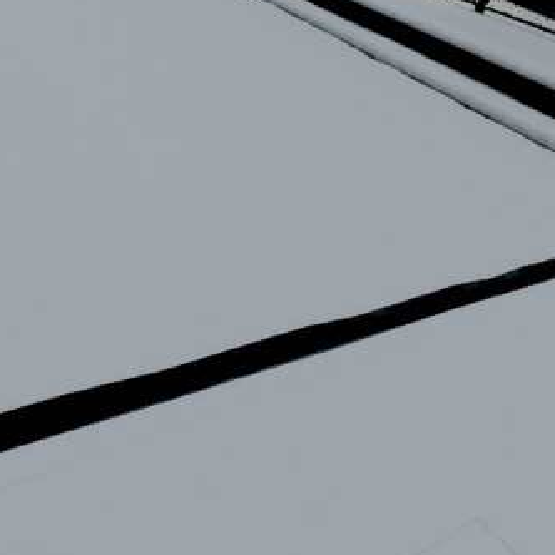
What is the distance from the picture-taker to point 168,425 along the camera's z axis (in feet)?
3.71

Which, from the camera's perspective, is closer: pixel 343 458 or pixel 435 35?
pixel 343 458

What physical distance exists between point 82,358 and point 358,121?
7.61 ft

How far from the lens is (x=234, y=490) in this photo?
105 centimetres

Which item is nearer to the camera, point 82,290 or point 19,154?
point 82,290

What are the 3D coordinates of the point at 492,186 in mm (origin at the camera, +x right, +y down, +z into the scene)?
(1053, -443, 2690)

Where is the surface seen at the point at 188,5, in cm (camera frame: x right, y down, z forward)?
(-75, -224, 450)

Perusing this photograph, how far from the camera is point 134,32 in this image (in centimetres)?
352

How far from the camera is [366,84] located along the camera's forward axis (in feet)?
12.1

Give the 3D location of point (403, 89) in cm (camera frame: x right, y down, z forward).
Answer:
(87, -130, 382)

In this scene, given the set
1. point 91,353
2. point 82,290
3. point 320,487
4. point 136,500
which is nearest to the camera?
point 136,500

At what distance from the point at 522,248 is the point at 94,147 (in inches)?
69.0

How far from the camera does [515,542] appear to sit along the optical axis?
1.09m

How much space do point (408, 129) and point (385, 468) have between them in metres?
2.38

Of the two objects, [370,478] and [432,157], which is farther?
[432,157]

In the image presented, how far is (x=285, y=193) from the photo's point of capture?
2.14 m

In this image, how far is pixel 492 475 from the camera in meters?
1.22

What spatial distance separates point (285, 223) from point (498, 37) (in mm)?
5400

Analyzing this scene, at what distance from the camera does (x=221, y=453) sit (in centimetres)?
111

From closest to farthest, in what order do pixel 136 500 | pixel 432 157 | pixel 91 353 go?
pixel 136 500 < pixel 91 353 < pixel 432 157

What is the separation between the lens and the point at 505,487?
120cm

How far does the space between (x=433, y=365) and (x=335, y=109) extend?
2039 millimetres

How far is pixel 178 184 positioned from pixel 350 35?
3211mm
